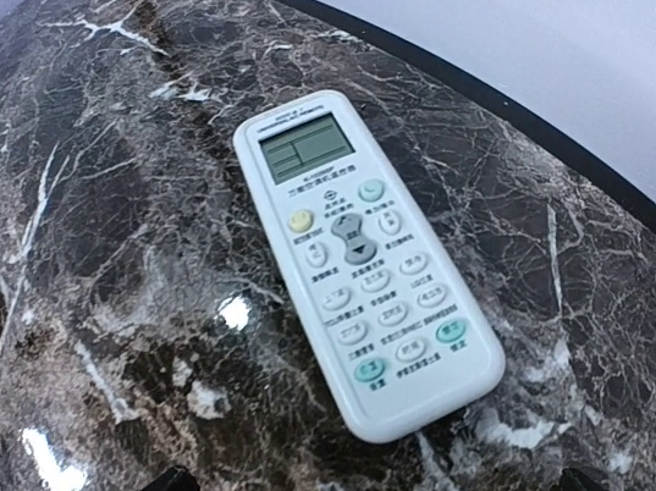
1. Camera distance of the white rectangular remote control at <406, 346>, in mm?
Roughly 114 mm
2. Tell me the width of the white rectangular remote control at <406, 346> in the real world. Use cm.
Roughly 4.8 cm
